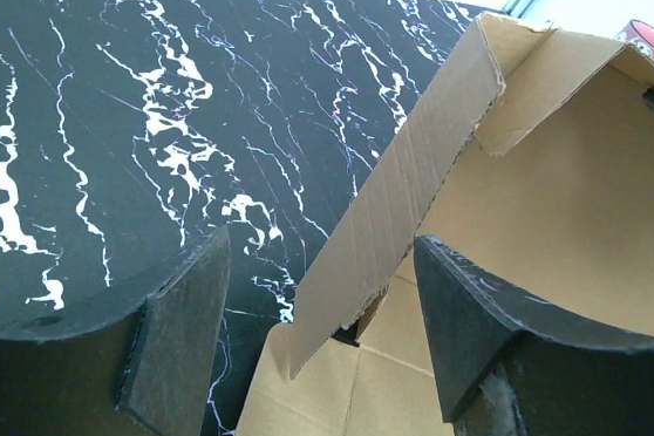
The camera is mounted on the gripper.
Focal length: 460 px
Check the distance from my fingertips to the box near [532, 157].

About 14.9 centimeters

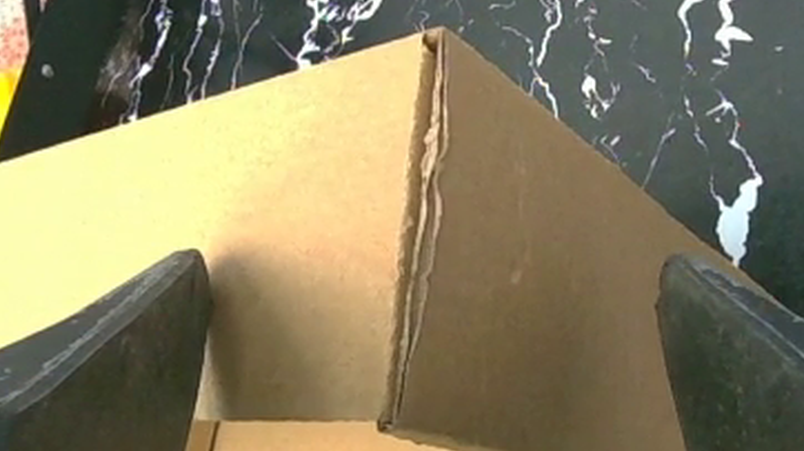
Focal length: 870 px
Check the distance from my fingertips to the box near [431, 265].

About 2.4 centimeters

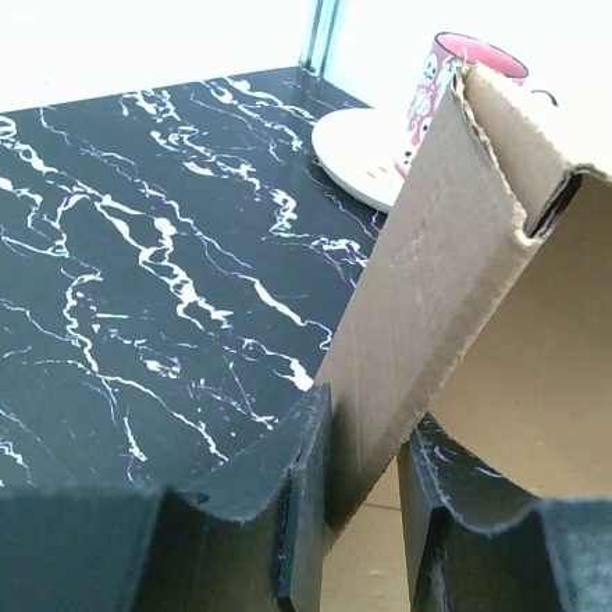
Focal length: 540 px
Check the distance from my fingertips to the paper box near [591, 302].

About 7.9 centimeters

